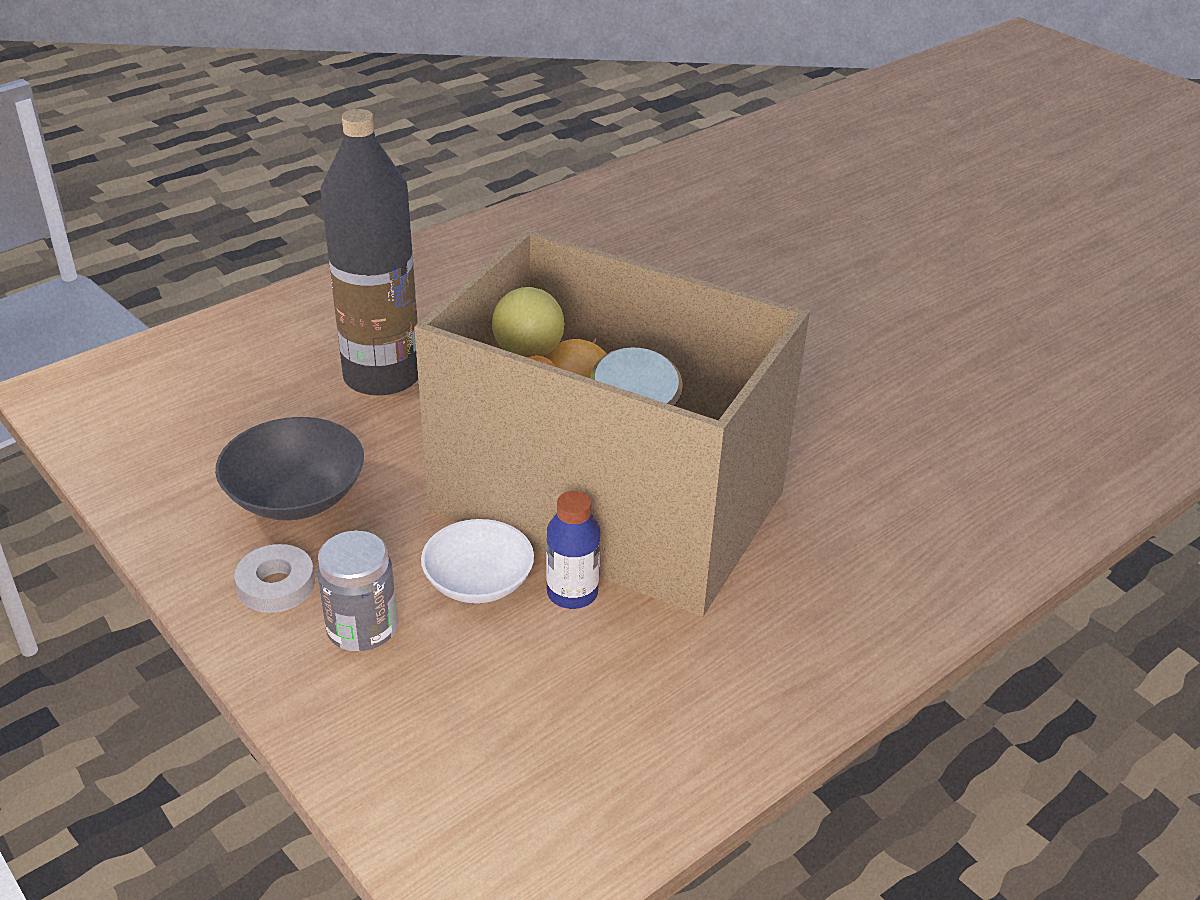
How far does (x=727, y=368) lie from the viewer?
1279 mm

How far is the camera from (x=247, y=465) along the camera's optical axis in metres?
1.327

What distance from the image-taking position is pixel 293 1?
4.429 m

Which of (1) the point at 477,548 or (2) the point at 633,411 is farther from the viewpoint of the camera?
(1) the point at 477,548

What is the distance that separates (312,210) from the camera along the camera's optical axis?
3672mm

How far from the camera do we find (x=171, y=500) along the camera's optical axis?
1.312m

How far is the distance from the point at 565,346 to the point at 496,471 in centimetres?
13.6

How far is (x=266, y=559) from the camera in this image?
1.223m

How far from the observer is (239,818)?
212.6 centimetres

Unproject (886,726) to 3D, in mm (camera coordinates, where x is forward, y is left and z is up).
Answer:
(1130, -246, -238)

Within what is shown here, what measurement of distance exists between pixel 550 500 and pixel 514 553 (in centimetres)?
7.0

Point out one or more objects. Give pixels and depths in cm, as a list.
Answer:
- bottle [573, 552]: 116.5 cm
- bowl [477, 560]: 125.1 cm

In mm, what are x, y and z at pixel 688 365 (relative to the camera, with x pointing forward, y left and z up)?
(1300, -88, 84)

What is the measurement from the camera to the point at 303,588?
1201mm

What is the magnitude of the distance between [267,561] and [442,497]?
0.582ft

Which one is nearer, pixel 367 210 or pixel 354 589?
pixel 354 589

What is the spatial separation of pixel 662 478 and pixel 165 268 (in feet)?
8.593
